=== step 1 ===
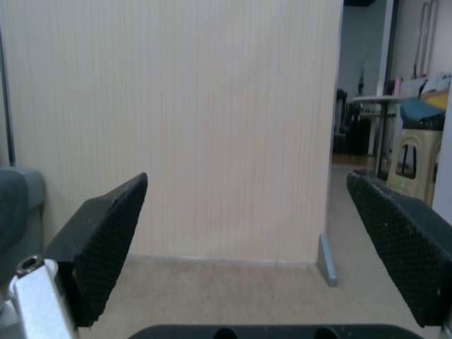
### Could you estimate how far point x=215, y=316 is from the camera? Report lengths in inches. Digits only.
27.4

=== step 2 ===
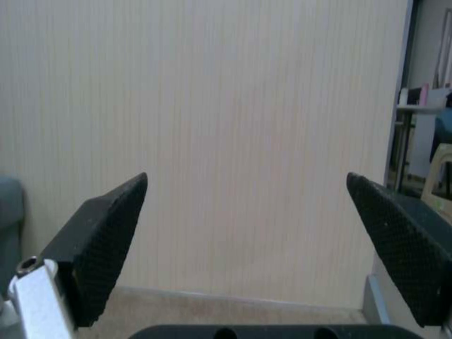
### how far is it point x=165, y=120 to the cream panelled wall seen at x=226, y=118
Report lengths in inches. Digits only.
7.1

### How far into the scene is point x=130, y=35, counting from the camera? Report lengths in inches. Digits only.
25.3

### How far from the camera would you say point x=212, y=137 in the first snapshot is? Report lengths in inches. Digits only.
35.2

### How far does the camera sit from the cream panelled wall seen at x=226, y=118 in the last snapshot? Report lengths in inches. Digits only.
26.3

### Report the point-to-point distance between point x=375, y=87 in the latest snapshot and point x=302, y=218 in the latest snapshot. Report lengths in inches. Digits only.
13.4

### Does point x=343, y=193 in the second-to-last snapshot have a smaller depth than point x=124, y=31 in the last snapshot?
nope

